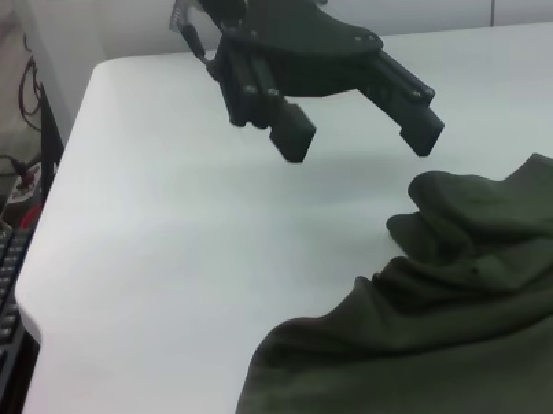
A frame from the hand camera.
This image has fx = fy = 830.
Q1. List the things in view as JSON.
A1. ["robot gripper", "dark green cloth", "white table", "black keyboard", "cables"]

Q2. Depth-wise, how much farther is the surface at (206, 252) than the surface at (103, 365) in cm?
A2. 8.1 centimeters

Q3. Say the depth of the point at pixel (512, 331). Report lengths in cm.
A3. 41.0 centimeters

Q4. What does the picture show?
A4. A black robot gripper is held open above a white table with a crumpled dark green cloth on it.

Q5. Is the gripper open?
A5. Yes, its two fingers are spread apart.

